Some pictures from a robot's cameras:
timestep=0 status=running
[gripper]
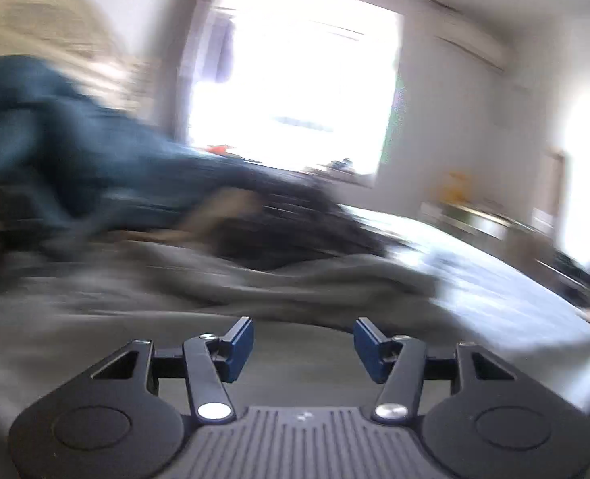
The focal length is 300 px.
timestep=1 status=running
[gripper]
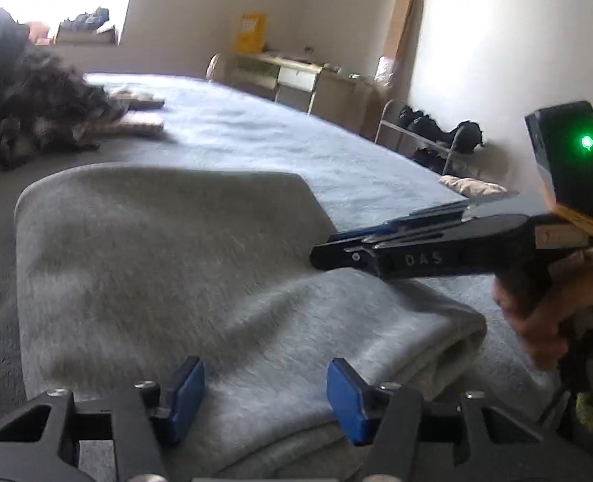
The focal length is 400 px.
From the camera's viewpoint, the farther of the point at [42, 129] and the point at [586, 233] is the point at [42, 129].
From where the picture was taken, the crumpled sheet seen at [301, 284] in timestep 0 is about 35.4 cm away.
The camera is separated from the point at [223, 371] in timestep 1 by 15.4 cm.
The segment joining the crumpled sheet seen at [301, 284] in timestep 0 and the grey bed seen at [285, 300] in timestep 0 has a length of 3.5 cm.
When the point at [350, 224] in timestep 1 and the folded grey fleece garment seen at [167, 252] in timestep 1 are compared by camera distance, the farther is the point at [350, 224] in timestep 1.
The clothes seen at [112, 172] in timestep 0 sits 66.4 cm from the camera.
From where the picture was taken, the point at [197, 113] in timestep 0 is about 214.6 cm away.
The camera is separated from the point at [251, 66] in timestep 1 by 227.4 cm.
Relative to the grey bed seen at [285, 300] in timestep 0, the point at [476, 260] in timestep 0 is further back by 65.9 cm.
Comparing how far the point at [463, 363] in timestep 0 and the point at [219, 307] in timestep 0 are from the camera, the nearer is the point at [463, 363] in timestep 0.
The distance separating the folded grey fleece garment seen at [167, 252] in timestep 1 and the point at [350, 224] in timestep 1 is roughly 24.5 cm.
